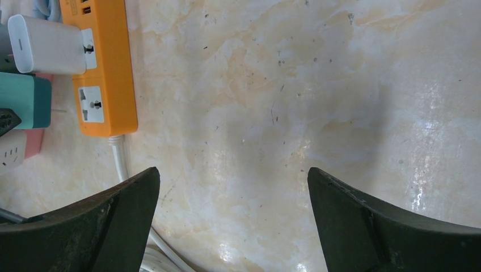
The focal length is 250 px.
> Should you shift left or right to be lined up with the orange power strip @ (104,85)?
left
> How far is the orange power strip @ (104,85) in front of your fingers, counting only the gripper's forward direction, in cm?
around 9.7 cm
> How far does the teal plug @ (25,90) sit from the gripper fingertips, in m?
around 0.170 m
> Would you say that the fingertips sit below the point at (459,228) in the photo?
no
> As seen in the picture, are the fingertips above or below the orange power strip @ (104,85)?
below
